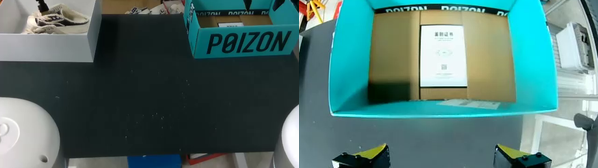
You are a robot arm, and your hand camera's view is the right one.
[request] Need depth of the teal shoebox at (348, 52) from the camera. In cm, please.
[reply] Roughly 23.8 cm
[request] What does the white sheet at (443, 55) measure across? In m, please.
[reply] Roughly 0.113 m
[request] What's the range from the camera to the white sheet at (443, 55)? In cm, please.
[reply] Roughly 34.4 cm
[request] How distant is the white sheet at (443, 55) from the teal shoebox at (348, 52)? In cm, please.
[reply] Roughly 22.3 cm
